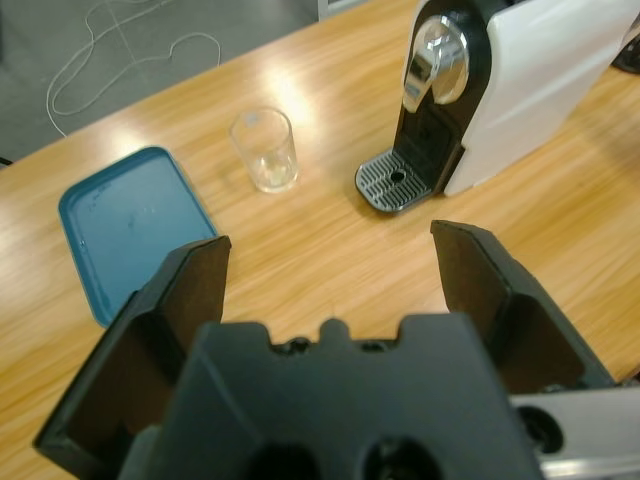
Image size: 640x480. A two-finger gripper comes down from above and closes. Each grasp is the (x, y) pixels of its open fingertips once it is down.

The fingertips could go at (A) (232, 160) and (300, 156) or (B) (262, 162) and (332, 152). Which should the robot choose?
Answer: A

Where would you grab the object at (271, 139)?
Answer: [[231, 157], [300, 136]]

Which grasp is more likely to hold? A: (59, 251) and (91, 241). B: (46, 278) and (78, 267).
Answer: A

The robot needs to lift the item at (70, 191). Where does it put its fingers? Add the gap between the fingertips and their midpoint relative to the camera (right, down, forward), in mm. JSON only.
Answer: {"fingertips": [[70, 264], [89, 253]], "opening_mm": 27, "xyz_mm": [-323, -1, 385]}

